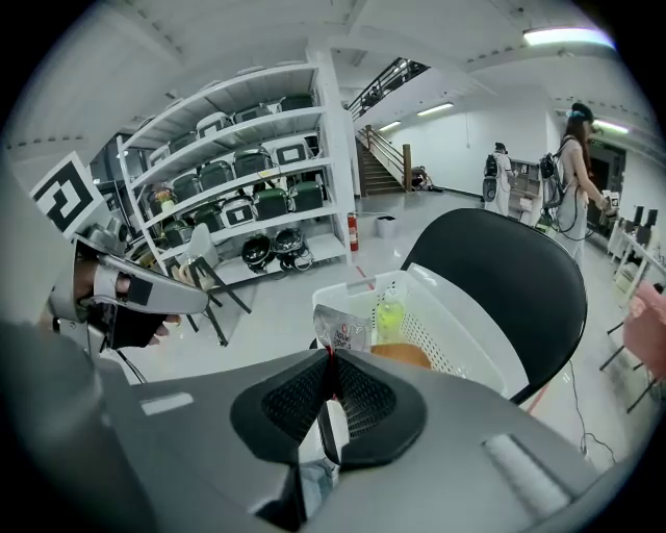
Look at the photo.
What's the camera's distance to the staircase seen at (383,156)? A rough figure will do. Roughly 422 centimetres from the viewpoint.
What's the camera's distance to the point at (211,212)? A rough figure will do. Roughly 122 centimetres from the viewpoint.
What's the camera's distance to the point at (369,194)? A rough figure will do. Roughly 380 centimetres from the viewpoint.
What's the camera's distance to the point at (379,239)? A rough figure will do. Roughly 202 centimetres from the viewpoint.
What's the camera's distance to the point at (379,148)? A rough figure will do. Roughly 423 centimetres from the viewpoint.
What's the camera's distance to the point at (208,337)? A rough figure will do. Roughly 104 centimetres from the viewpoint.
